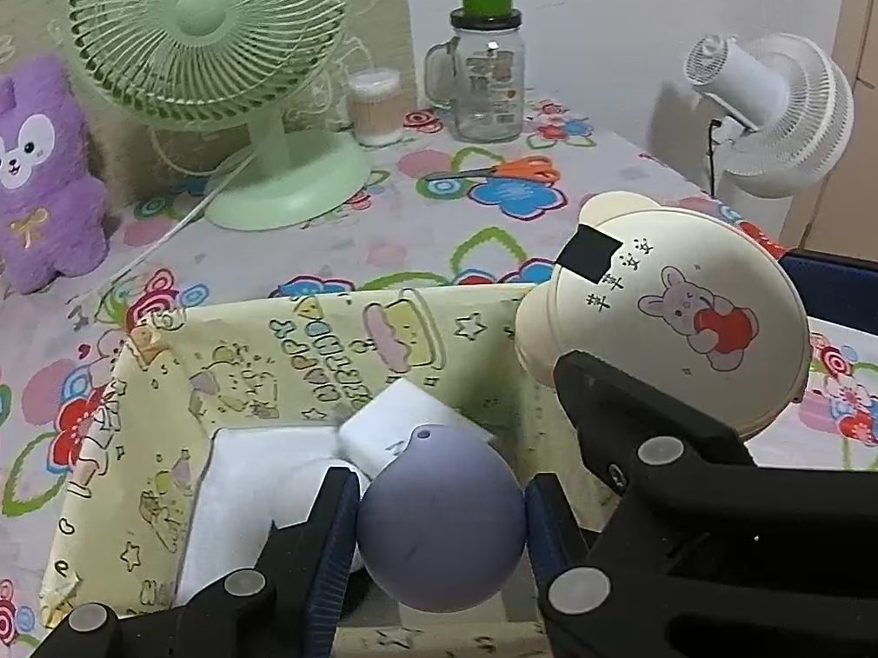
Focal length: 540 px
Camera-to-round cream compact range? Roughly is fine. Spell it out.
five inches
Before the grasp: does the lilac egg-shaped ball fit within a 0.9 inches grip aperture? True or false?
false
